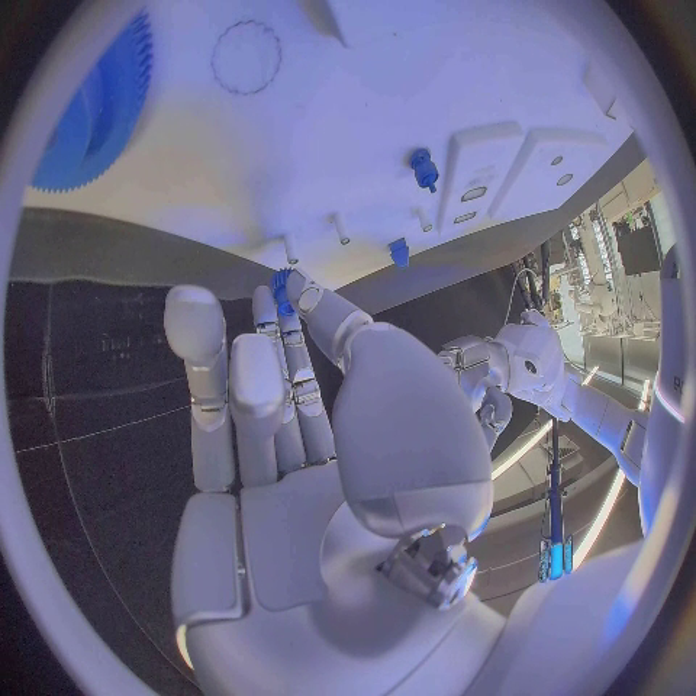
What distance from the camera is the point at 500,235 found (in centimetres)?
23.6

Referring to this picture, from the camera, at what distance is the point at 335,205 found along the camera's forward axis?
4.85 inches

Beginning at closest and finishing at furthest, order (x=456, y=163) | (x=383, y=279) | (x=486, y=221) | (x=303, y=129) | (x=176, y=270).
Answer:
(x=303, y=129), (x=456, y=163), (x=176, y=270), (x=486, y=221), (x=383, y=279)

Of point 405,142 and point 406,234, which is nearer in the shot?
point 405,142

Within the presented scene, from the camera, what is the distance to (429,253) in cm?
25.9

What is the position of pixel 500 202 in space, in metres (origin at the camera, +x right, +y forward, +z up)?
(0.158, 0.133, 0.115)

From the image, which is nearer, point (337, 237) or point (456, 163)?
point (456, 163)

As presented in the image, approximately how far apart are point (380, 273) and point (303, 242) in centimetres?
16.5

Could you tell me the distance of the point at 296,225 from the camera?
0.431ft

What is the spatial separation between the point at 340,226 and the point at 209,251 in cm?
9.8

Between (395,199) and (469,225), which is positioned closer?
(395,199)

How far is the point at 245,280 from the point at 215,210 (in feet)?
0.32

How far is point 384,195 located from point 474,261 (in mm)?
359

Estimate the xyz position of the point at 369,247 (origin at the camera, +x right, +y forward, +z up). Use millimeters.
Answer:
(31, 199, 87)

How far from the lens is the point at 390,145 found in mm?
84

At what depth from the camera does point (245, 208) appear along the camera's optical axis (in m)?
0.10

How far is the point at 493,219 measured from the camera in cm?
17.8

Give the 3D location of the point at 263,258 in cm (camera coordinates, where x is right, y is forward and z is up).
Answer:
(-6.7, 15.6, 6.2)

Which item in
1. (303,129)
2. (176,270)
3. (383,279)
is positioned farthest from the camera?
(383,279)

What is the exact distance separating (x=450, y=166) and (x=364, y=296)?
1.005 feet

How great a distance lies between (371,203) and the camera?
13.1 cm

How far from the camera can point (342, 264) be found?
0.23m

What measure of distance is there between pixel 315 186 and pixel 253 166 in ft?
0.13
